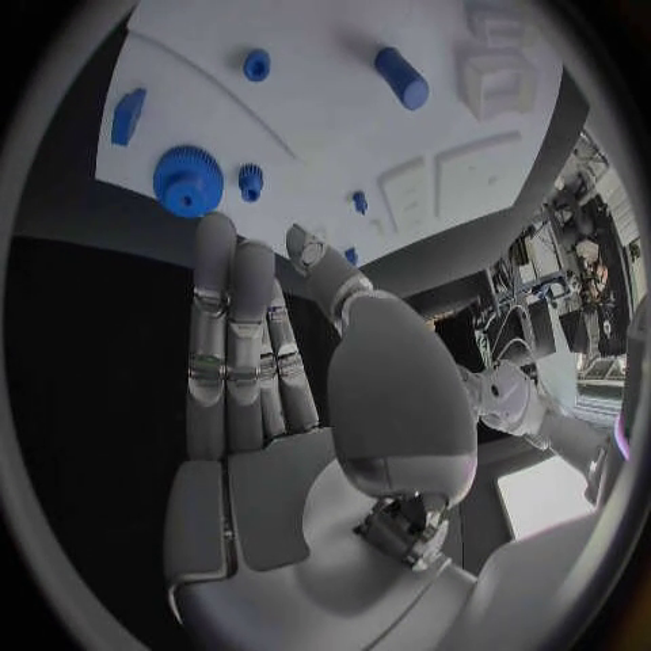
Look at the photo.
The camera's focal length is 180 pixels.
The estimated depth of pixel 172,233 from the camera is 6.4 in.
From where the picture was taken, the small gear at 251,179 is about 4.7 in away.
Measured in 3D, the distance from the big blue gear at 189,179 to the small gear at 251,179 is 1.9 in.
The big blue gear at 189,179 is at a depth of 3.8 in.
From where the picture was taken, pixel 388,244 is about 11.1 in away.
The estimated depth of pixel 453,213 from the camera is 8.2 in.
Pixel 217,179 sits 4.5 in from the camera.
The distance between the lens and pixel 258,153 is 4.5 in.
